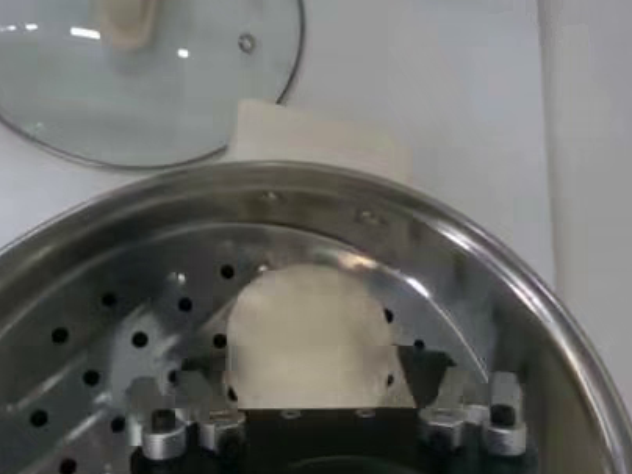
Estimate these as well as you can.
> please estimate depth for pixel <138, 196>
8.1 inches.
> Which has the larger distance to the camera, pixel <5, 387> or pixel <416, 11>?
Pixel <416, 11>.
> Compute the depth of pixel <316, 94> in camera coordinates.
17.4 inches.
